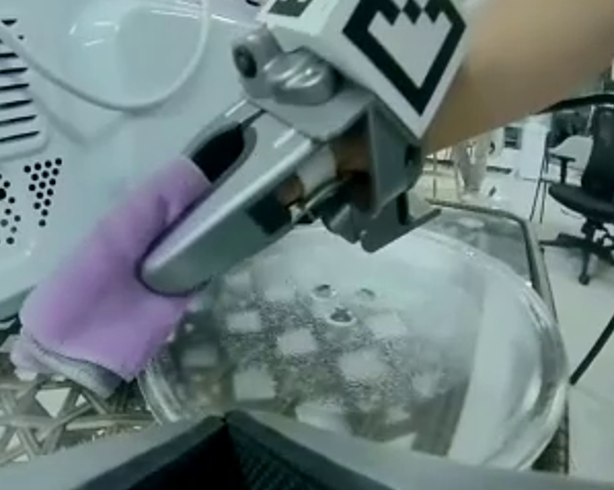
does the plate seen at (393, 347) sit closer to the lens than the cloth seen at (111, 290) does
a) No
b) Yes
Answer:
a)
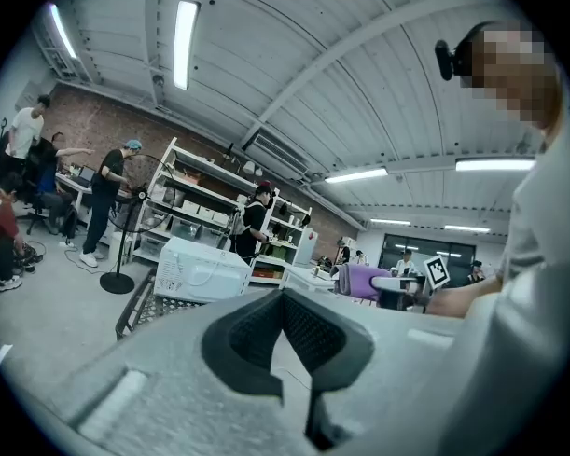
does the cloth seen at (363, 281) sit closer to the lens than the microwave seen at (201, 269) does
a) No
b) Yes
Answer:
b)
